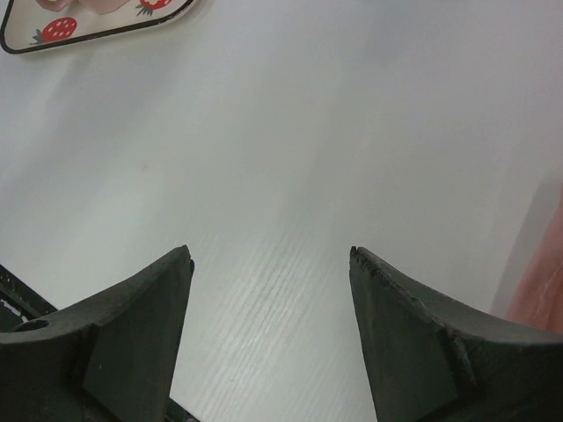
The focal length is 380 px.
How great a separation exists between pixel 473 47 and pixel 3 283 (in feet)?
1.453

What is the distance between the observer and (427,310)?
8.4 centimetres

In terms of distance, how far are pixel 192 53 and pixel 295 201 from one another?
18.3cm

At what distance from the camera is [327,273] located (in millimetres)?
260

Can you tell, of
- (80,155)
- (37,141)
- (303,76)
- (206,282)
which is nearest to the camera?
(206,282)

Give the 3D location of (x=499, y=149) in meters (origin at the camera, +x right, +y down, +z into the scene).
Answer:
(0.142, -0.040, 0.250)

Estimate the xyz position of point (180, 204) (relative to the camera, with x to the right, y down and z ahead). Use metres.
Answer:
(-0.083, -0.005, 0.310)

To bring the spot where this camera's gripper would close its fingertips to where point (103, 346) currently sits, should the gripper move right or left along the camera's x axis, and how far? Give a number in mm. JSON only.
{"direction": "left", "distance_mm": 29}

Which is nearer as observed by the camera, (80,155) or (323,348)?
(323,348)

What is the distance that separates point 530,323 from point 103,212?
1.057 feet

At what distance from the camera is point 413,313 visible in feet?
0.274

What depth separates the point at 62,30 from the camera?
417 millimetres

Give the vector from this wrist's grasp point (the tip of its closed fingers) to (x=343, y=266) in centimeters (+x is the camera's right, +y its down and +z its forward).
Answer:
(4.7, 2.1, 10.9)

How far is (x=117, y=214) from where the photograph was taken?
1.072 ft

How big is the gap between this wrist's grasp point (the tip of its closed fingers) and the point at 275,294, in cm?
12.4

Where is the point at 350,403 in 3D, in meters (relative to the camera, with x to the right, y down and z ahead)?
(0.042, 0.118, 0.234)

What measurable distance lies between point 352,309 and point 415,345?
0.564 feet

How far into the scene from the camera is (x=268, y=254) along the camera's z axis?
0.906 feet

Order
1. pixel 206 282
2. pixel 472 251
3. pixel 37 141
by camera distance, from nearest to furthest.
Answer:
1. pixel 472 251
2. pixel 206 282
3. pixel 37 141

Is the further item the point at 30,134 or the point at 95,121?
the point at 30,134

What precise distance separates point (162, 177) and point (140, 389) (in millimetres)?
252

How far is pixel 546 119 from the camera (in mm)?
247

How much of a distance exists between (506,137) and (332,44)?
15.0 centimetres

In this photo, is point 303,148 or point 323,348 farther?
point 303,148

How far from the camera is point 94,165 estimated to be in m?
0.350

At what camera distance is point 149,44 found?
372 millimetres

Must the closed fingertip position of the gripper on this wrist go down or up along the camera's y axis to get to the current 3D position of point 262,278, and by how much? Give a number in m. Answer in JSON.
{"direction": "down", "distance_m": 0.031}
